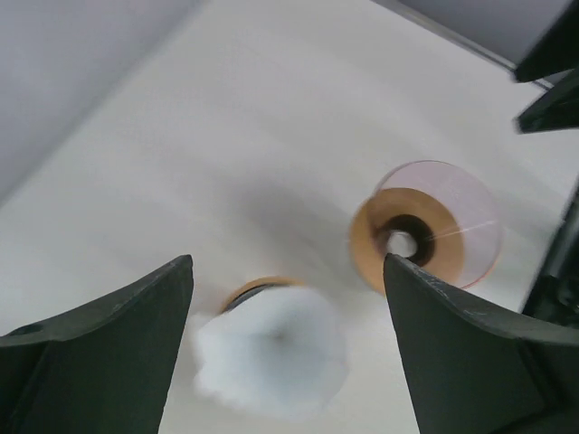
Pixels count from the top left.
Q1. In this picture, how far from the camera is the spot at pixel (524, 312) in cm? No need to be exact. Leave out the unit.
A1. 49

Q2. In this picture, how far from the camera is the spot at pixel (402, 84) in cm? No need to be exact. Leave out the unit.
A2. 60

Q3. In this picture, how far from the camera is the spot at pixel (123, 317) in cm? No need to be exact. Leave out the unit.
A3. 9

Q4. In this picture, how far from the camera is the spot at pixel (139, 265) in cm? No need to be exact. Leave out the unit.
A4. 49

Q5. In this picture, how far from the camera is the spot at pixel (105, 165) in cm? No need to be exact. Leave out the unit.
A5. 53

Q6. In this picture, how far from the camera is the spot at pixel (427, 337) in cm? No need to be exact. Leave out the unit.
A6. 10

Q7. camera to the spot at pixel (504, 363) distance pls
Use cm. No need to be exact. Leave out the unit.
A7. 7

